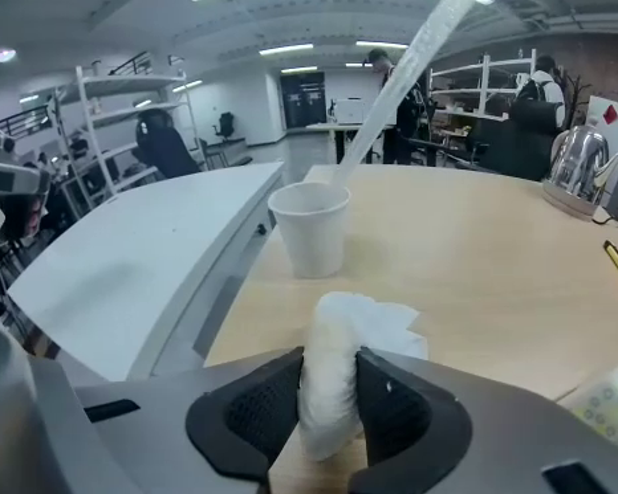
Is the crumpled white tissue at (x=330, y=367) at a shallower depth than pixel (x=280, y=196)?
[a] No
[b] Yes
b
Which is the closer of the two, pixel (x=297, y=298) or pixel (x=206, y=190)?
[a] pixel (x=297, y=298)
[b] pixel (x=206, y=190)
a
How far is it from pixel (x=219, y=268) over to the crumpled white tissue at (x=330, y=367)?
[a] 49 cm
[b] 11 cm
[c] 23 cm
c
depth of pixel (x=387, y=141)
[a] 667 cm
[b] 1208 cm
[c] 203 cm
[d] 368 cm
c
For pixel (x=348, y=68) and pixel (x=276, y=262), whose distance to the camera is larger?
[a] pixel (x=276, y=262)
[b] pixel (x=348, y=68)
b
